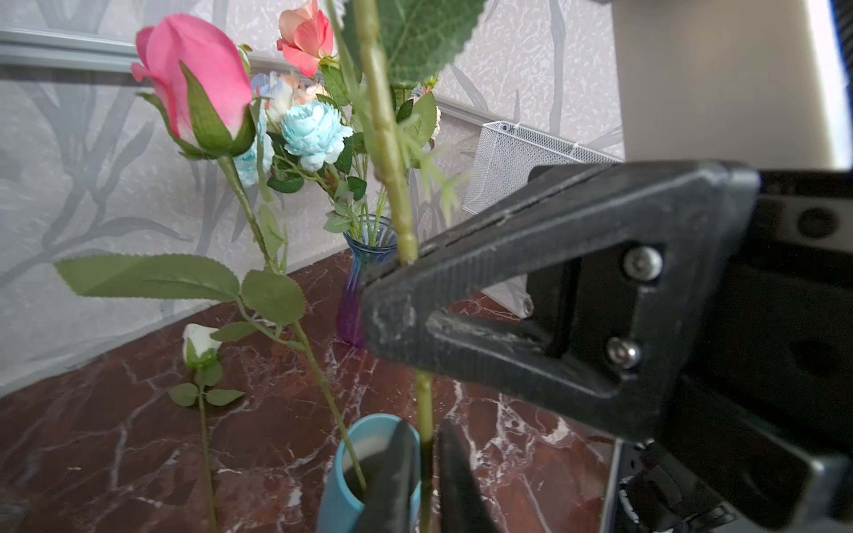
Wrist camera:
Query: Check the distance from my fingertips to the rose at <315, 132>.
Result: Estimated at 0.301 m.
Query: To aim at the thick olive-green flower stem at <389, 160>, where should the TCP go, across and up or down?
Result: Roughly 0.007 m left and 0.078 m up.
